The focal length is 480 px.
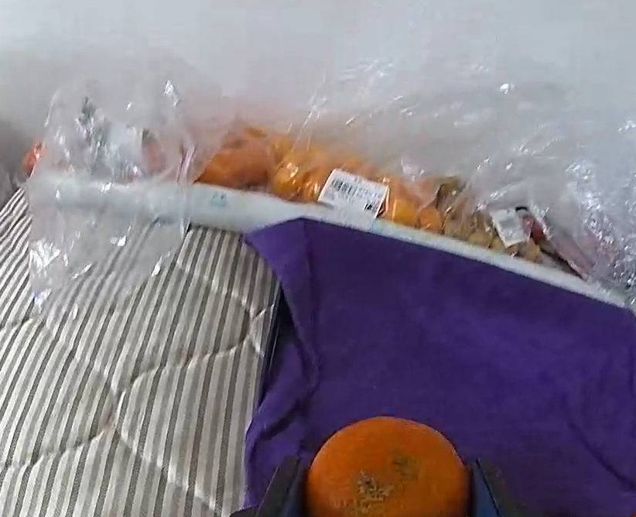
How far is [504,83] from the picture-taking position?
45.2cm

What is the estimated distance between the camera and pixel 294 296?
0.304m

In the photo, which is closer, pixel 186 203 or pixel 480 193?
pixel 186 203

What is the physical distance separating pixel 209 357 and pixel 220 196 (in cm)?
14.0

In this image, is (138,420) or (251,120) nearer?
(138,420)

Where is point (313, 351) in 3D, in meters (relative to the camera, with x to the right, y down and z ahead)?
(-0.003, 0.058, 0.295)

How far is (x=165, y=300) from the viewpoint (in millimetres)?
322

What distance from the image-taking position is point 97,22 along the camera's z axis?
1.392ft

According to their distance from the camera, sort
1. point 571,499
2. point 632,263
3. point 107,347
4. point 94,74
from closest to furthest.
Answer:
1. point 571,499
2. point 107,347
3. point 632,263
4. point 94,74

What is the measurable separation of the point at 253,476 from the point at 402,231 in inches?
9.89

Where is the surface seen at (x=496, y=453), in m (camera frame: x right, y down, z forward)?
(0.112, 0.122, 0.266)

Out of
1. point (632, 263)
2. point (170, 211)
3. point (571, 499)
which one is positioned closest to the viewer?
point (571, 499)

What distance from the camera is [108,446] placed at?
229mm

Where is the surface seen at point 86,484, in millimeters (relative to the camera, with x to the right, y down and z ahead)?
(-126, 110, 208)

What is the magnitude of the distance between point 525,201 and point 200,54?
35.9cm

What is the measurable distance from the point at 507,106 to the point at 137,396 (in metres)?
0.429

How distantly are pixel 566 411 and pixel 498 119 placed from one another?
0.300m

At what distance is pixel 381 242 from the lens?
1.214ft

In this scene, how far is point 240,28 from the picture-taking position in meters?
0.438

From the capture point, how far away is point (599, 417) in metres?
0.305

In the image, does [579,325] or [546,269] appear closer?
[579,325]

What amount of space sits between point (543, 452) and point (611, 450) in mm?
65

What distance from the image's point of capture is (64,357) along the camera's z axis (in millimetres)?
268
